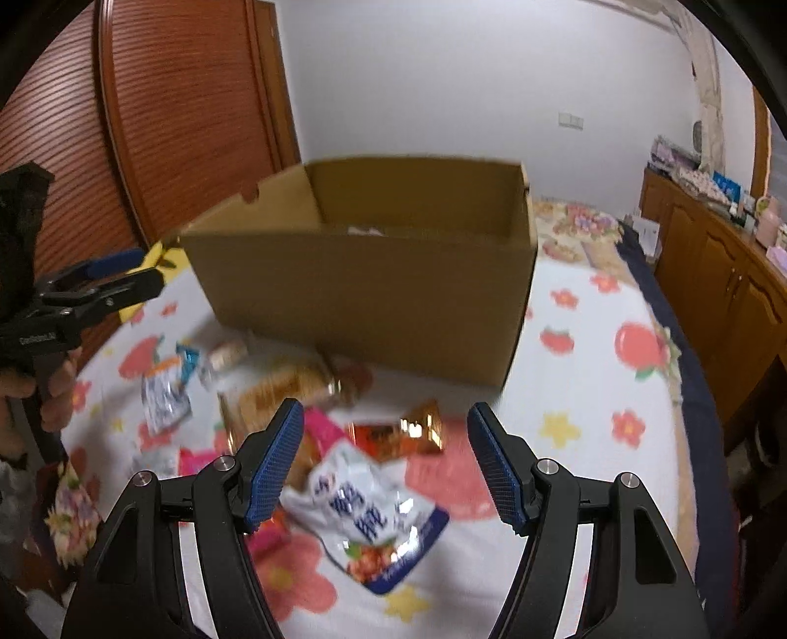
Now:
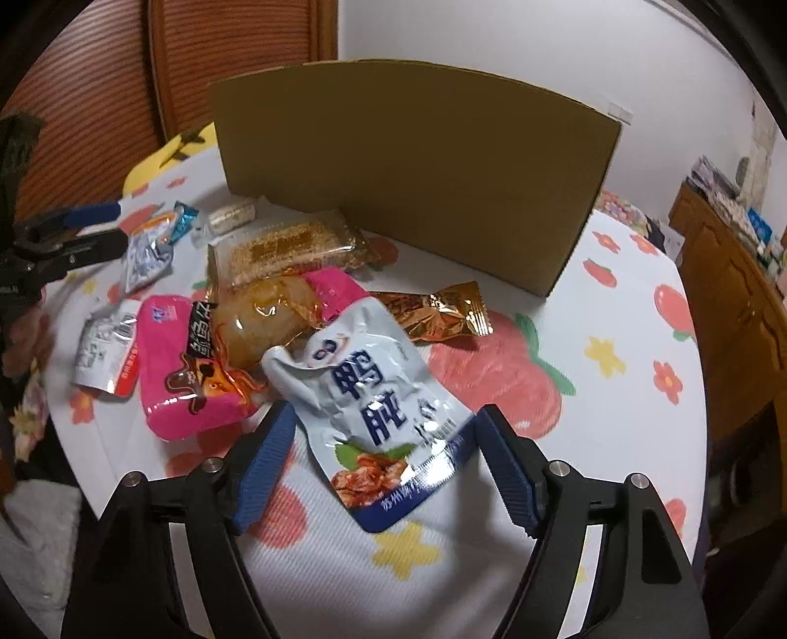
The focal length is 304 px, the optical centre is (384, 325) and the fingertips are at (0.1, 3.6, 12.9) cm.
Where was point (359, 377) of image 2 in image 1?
[348, 501]
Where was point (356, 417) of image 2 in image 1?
[352, 527]
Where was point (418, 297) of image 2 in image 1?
[389, 427]
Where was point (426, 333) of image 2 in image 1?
[399, 451]
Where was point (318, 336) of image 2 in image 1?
[318, 474]
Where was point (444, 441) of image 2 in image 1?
[419, 527]
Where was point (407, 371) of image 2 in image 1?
[384, 491]
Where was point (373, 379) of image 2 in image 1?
[358, 501]
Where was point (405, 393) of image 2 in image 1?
[383, 503]
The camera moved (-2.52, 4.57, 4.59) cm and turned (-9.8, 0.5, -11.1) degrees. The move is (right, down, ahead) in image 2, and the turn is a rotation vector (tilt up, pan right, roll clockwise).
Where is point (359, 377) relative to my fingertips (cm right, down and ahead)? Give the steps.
In image 1: (348, 501)
Lens distortion: too large to triangulate
Depth: about 11.4 cm
Right of the camera = (x - centre x) * depth / focal length = (359 - 384) * 11.4 / 304 = -0.9 cm
Down from the camera = (y - centre y) * depth / focal length = (377 - 325) * 11.4 / 304 = 2.0 cm
From the fingertips = (right, down, depth) - fingertips = (-0.9, 2.0, 11.4) - (0.1, 3.6, 12.9) = (-1.0, -1.6, -1.5) cm
Between the fingers? no
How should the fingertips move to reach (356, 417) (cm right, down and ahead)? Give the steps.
In image 1: (352, 527)
Lens distortion: too large to triangulate
Depth: about 11.0 cm
Right of the camera: about -1.1 cm
Down from the camera: about 3.5 cm
From the fingertips = (right, down, depth) - fingertips = (-1.1, 3.5, 11.0) - (0.1, 3.6, 12.9) = (-1.2, -0.1, -1.9) cm
Between the fingers? yes
